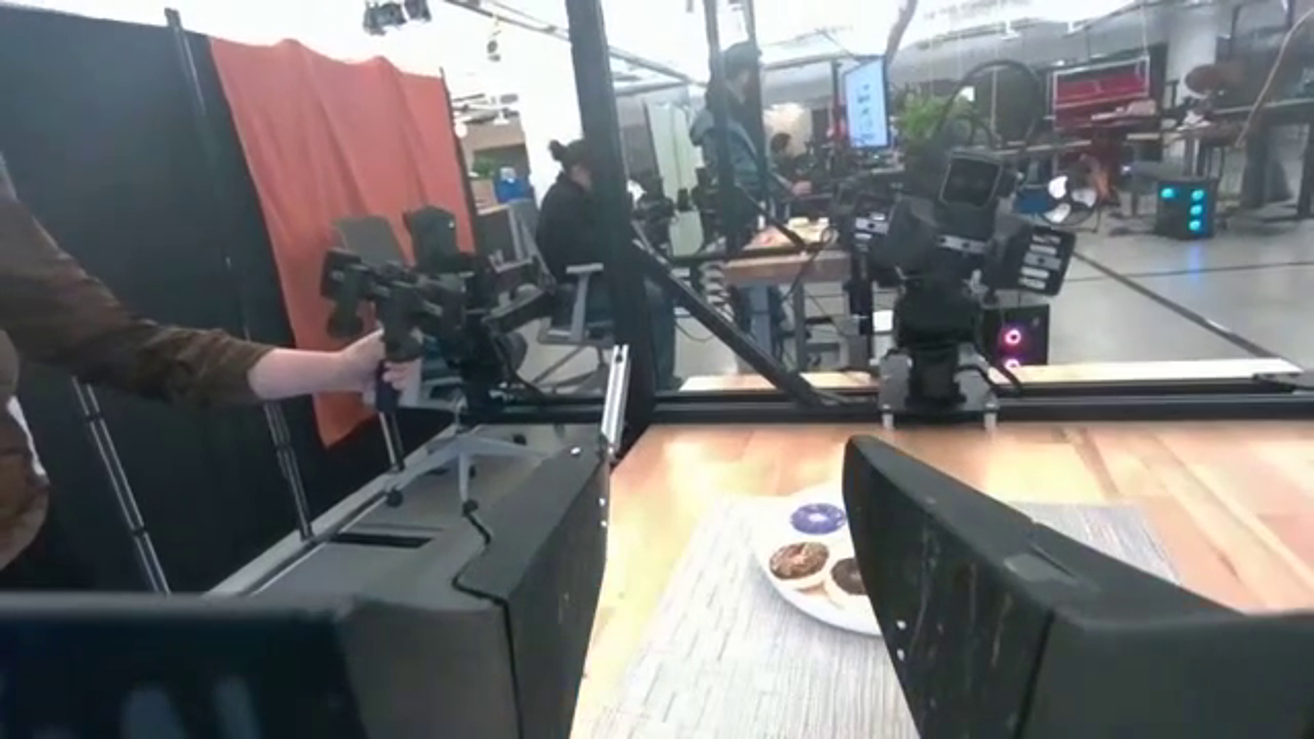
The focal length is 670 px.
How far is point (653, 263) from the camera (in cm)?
82.1
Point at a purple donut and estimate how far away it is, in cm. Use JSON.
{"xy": [818, 516], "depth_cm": 56.5}
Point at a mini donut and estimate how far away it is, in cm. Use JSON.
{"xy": [795, 565], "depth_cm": 50.2}
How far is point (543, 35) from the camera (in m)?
3.925
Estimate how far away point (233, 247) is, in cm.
221.2
